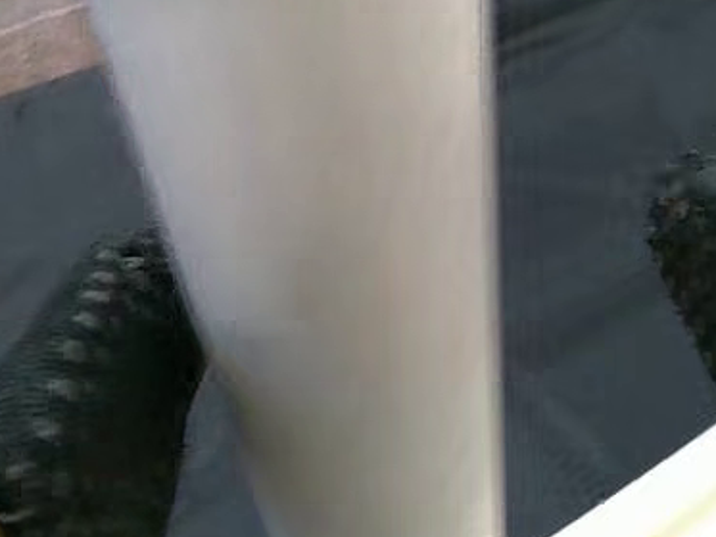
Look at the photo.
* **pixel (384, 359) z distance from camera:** 7.7 cm
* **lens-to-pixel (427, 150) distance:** 6.8 cm
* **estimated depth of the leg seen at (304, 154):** 6.4 cm
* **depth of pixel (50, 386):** 6.5 cm
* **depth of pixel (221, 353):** 8.1 cm
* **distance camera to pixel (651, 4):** 49.6 cm
